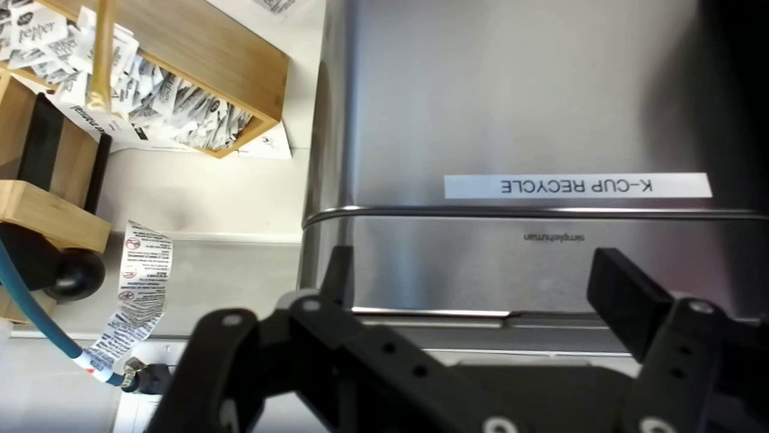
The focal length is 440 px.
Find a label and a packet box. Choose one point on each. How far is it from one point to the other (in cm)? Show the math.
Label: at (577, 186), depth ≈ 20.3 cm
Packet box: at (232, 54), depth ≈ 30.5 cm
Offset in the image plane ≈ 21.8 cm
Depth offset = 30.5 - 20.3 = 10.2 cm
Straight-line distance = √(offset in the image plane² + depth offset²) = √(21.8² + 10.2²) = 24.1 cm
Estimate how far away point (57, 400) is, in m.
0.401
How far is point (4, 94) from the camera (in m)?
0.356
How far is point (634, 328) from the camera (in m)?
0.132
